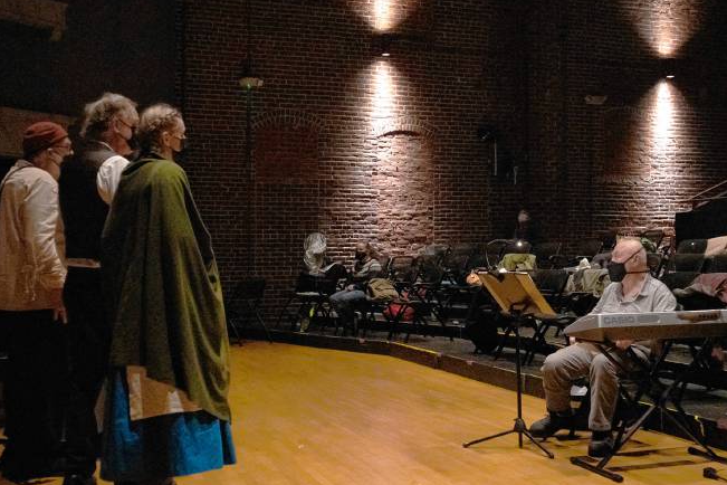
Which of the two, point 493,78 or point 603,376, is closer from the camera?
point 603,376

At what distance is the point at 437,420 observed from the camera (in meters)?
4.81

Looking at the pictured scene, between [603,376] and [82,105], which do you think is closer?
[603,376]

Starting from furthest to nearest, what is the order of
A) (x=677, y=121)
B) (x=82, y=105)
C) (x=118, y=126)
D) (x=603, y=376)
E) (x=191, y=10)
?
1. (x=677, y=121)
2. (x=191, y=10)
3. (x=82, y=105)
4. (x=603, y=376)
5. (x=118, y=126)

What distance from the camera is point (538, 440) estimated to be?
4.27 metres

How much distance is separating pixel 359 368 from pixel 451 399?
1655 millimetres

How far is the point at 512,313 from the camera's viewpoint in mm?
4571

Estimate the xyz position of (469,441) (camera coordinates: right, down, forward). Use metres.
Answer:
(0.58, 1.09, 4.23)

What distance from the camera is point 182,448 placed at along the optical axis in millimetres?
2499

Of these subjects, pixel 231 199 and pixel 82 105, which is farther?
pixel 231 199

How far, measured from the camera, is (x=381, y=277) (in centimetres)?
935

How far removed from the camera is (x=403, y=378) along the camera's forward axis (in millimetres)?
6441

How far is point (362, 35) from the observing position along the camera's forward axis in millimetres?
10689

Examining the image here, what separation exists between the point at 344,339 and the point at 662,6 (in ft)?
24.8

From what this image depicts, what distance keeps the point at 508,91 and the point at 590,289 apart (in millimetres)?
5243

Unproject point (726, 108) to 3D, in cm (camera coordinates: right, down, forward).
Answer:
(573, -211, 1206)

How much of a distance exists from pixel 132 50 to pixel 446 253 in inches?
180

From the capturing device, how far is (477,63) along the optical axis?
36.7ft

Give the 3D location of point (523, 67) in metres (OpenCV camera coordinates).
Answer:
(2.37, -2.59, 11.39)

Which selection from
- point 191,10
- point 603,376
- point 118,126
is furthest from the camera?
point 191,10

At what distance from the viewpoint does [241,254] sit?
32.9 ft

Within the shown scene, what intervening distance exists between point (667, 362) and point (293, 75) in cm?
667

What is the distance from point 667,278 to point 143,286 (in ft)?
14.5
